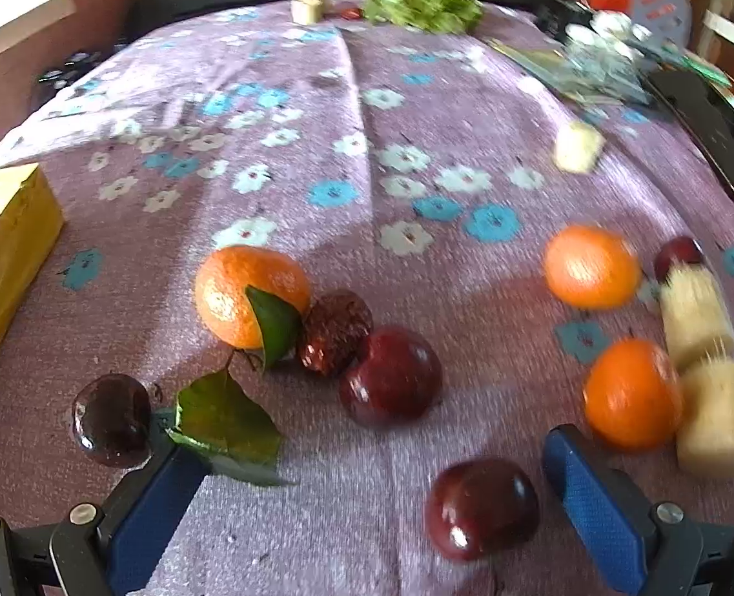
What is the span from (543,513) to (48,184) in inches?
10.26

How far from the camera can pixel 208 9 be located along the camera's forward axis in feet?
3.433

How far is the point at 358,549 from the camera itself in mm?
90

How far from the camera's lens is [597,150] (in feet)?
0.568

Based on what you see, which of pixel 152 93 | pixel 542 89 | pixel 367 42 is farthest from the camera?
pixel 367 42

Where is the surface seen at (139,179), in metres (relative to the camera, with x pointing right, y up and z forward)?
(-0.131, 0.069, 0.195)

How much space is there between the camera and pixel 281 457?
0.348ft

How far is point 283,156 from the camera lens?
0.193 metres

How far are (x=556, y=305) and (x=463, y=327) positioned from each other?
39 mm

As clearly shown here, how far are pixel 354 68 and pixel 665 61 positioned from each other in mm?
273

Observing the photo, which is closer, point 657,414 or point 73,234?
point 657,414

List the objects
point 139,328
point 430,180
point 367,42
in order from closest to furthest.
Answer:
point 139,328 < point 430,180 < point 367,42

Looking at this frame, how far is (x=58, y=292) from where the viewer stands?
0.146 m

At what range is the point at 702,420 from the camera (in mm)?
84

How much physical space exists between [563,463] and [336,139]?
184mm

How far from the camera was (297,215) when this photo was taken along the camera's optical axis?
0.166m

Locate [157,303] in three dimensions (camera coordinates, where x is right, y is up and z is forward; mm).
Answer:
(-82, -2, 141)

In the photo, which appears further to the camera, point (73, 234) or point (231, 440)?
point (73, 234)

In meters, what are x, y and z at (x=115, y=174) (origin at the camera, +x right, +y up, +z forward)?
(-0.156, 0.078, 0.202)

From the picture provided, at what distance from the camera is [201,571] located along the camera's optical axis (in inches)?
3.31

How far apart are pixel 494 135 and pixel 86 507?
0.787ft

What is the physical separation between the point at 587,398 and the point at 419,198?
110mm

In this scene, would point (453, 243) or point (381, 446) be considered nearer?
point (381, 446)
